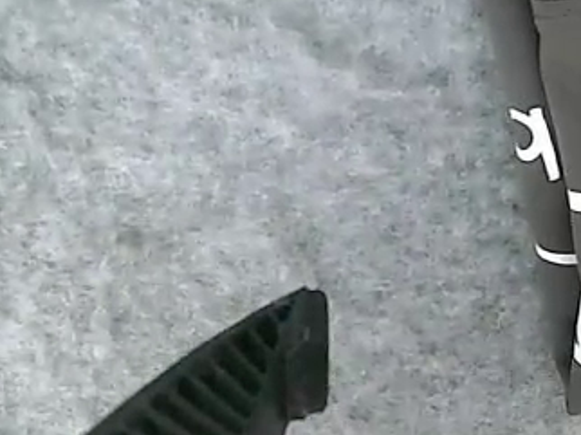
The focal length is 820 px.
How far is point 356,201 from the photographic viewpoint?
203 millimetres

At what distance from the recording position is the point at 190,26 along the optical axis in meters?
0.187

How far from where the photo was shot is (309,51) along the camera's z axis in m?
0.186

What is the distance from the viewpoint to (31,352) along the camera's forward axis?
9.48 inches

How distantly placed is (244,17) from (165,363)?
104 mm

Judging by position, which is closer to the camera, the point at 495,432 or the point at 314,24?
the point at 314,24

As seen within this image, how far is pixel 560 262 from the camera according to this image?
7.75 inches

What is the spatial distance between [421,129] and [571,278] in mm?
55

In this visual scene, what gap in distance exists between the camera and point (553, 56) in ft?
0.537

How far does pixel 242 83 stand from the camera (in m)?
0.192

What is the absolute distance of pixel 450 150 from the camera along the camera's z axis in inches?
7.62

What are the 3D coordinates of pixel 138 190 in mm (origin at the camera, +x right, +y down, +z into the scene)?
(-38, -7, 210)

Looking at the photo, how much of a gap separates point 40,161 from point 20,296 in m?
0.043

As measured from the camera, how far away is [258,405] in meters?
0.108

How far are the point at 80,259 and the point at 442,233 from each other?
9.5cm

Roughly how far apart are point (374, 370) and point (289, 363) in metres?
0.114

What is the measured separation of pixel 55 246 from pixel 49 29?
5.9cm

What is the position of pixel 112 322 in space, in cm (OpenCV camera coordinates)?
(-4.8, 2.8, 23.2)

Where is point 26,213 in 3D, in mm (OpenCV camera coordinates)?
(-68, -1, 218)
